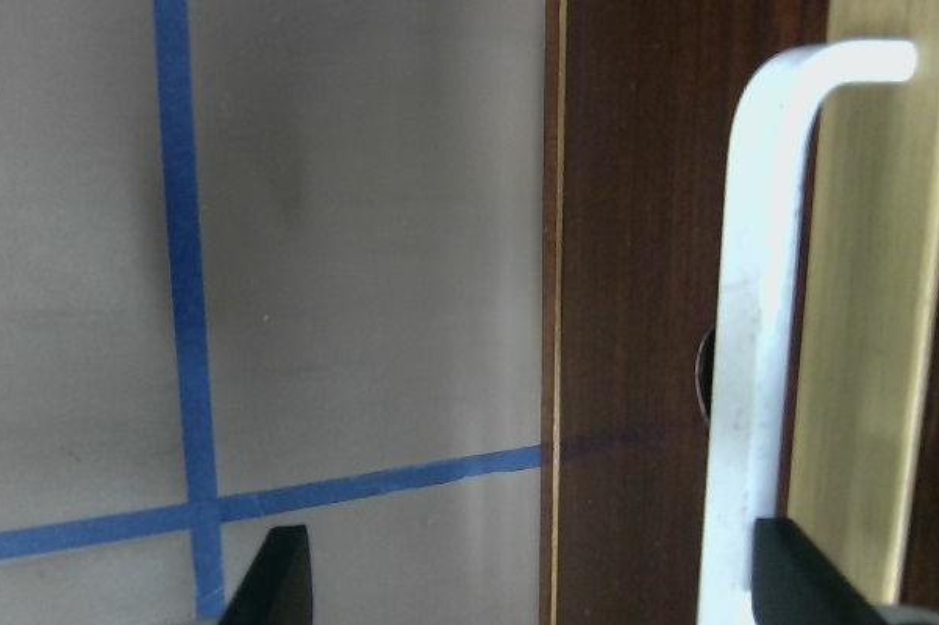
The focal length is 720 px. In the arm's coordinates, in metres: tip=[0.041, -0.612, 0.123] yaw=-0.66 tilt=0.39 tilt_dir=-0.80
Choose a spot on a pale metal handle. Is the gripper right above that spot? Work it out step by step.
Pale metal handle: at (783, 96)
Spot straight below the gripper: (377, 380)
Offset right in the picture ≈ 0.035 m
Offset up in the picture ≈ 0.093 m
Picture right, in the arm's axes = (cos(yaw), sin(yaw)) = (cos(-0.66), sin(-0.66)) = (0.790, -0.613)
Picture up, in the arm's axes = (-sin(yaw), cos(yaw)) = (0.613, 0.790)
Move = offset right × picture right + offset up × picture up = 0.035 × (0.790, -0.613) + 0.093 × (0.613, 0.790) = (0.085, 0.052) m
Target = tip + move = (0.041, -0.612) + (0.085, 0.052) = (0.126, -0.560) m
Length of the move = √(0.085² + 0.052²) = 0.100 m
Lined up (within 0.02 m)? 0.100 ≥ 0.02, so no
